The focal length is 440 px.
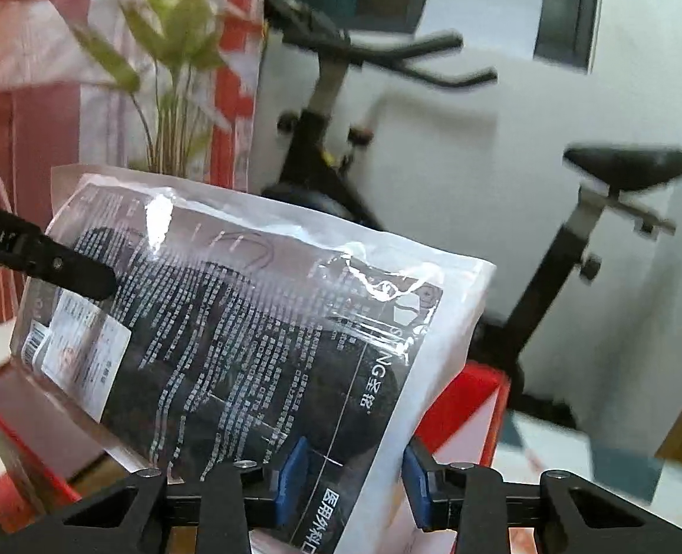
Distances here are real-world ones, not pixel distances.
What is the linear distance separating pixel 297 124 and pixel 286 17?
0.798 ft

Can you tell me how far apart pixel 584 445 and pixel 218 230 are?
448 mm

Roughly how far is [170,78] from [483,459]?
0.69 metres

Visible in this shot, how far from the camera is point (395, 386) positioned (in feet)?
0.46

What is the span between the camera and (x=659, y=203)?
849 millimetres

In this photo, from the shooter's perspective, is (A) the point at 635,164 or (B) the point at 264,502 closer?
(B) the point at 264,502

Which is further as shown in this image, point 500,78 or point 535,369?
point 535,369

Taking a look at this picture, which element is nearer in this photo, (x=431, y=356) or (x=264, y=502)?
(x=264, y=502)

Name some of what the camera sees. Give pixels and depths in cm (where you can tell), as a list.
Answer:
- red box (469, 408): 29.8 cm
- exercise bike (546, 283): 77.8 cm
- packet (257, 343)
- green plant (168, 78): 62.4 cm

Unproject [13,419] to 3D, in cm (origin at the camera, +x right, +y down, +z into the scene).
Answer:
(-23.2, 8.9, 23.4)

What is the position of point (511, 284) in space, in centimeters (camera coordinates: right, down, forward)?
(43.9, 1.2, 107.7)

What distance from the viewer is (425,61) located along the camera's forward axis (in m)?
1.03

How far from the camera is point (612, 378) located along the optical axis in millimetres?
951

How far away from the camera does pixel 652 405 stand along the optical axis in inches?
24.44

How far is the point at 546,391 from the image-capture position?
1.13 m

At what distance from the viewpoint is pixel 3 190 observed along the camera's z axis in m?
0.43

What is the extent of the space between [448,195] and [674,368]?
690 millimetres

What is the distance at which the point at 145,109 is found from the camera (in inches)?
24.01
